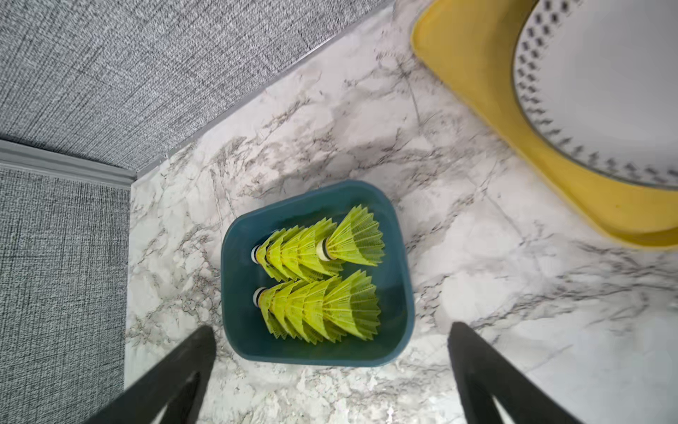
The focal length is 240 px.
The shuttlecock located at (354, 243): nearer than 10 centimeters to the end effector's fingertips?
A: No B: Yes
A
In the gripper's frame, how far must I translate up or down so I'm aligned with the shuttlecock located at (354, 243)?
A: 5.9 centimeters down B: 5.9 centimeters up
A
